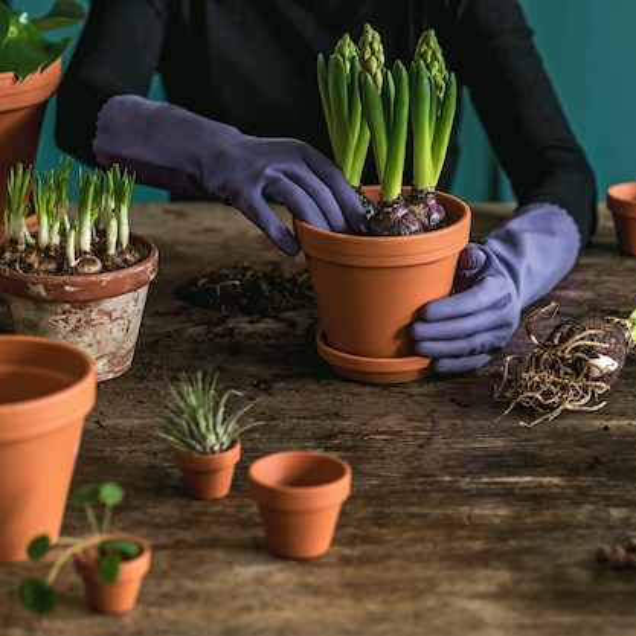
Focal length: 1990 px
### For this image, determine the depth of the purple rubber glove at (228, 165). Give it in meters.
1.91

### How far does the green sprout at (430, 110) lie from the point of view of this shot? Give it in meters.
1.79

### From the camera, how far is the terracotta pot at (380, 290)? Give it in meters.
1.77

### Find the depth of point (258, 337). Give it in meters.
1.92

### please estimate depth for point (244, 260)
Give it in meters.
2.16

